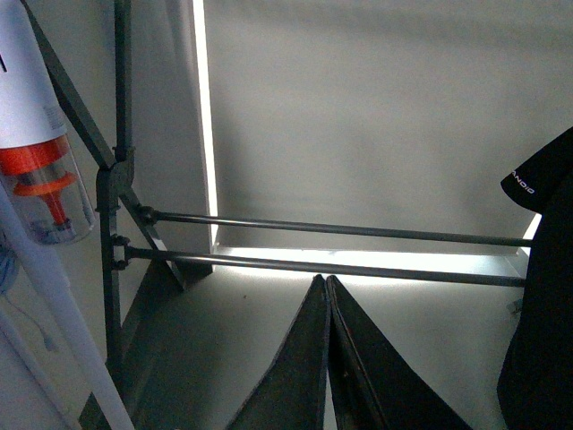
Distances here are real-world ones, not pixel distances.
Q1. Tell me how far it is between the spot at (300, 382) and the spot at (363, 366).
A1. 1.3 cm

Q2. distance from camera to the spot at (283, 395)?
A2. 6.0 cm

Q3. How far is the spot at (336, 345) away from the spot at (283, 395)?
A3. 2.7 cm

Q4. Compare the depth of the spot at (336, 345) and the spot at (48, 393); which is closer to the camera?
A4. The spot at (336, 345)

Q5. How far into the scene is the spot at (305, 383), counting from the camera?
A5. 6.2 cm

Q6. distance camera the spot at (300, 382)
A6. 6.3 cm

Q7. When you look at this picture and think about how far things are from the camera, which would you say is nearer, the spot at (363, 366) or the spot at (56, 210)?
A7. The spot at (363, 366)

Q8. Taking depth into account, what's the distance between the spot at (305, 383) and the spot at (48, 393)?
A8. 104.2 cm

